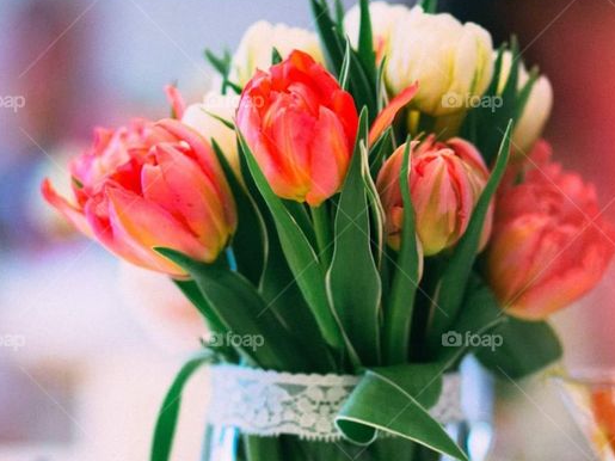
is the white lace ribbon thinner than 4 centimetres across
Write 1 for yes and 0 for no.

1

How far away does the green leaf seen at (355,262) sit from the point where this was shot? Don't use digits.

sixty-five centimetres

